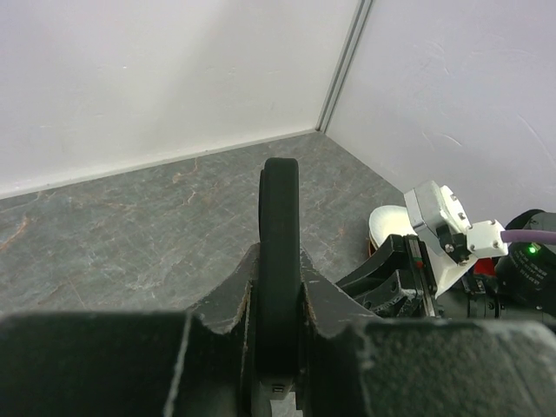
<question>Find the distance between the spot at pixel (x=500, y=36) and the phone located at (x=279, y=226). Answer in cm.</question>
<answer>About 79.1 cm</answer>
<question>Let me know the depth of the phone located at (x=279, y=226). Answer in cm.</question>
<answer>About 10.3 cm</answer>
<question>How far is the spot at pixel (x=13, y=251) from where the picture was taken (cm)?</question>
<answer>About 49.5 cm</answer>
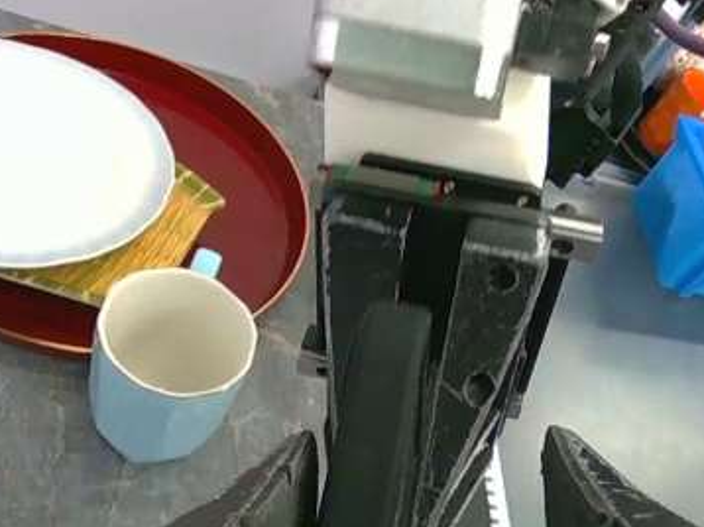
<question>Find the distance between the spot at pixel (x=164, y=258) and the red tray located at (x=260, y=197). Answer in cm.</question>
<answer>About 13.2 cm</answer>
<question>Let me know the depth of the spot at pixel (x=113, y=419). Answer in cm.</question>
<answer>About 44.2 cm</answer>
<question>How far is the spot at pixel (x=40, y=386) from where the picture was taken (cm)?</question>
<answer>About 49.4 cm</answer>
